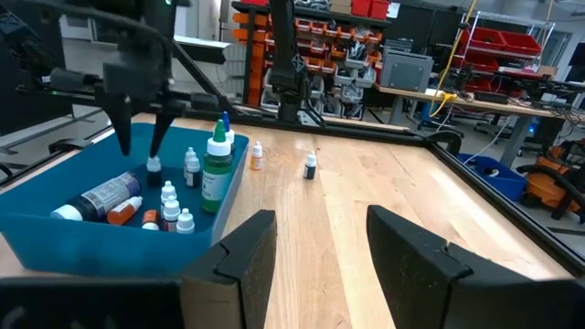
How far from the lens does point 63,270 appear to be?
25.6 centimetres

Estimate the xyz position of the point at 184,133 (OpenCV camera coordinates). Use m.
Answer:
(-0.163, -0.048, 0.438)

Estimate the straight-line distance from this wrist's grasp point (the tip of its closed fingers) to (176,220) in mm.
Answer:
241

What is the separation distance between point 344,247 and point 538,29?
5.39 metres

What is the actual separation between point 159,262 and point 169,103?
191 mm

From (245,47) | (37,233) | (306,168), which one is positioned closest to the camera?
(37,233)

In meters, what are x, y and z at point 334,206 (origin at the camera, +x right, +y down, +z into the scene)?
(0.058, 0.060, 0.434)

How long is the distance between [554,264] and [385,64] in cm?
198.6

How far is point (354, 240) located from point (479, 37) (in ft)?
13.51

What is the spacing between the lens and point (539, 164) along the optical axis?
2.38 meters

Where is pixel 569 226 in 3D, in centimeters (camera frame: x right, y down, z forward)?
(204.9, 44.6, 218.6)

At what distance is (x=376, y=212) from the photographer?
0.10m

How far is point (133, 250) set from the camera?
234 millimetres

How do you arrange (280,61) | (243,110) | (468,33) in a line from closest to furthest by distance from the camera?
(280,61) < (243,110) < (468,33)

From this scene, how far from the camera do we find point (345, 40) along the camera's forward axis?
212.9cm

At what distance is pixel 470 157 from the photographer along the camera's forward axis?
2709mm

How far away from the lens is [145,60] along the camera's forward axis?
0.963 feet

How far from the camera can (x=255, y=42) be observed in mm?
2484

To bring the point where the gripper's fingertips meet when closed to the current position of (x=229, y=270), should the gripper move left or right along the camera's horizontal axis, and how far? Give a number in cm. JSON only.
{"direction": "left", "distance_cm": 2.4}

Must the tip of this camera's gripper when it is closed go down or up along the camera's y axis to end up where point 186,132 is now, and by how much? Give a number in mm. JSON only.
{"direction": "up", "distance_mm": 68}

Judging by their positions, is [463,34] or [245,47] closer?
[245,47]

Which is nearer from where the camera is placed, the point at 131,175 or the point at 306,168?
the point at 131,175

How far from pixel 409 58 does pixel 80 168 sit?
2.20 meters

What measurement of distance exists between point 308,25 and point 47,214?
2.12 metres

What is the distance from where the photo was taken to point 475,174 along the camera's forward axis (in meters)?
0.58

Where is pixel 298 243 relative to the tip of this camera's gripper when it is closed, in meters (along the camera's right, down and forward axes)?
(-0.006, 0.072, 0.238)
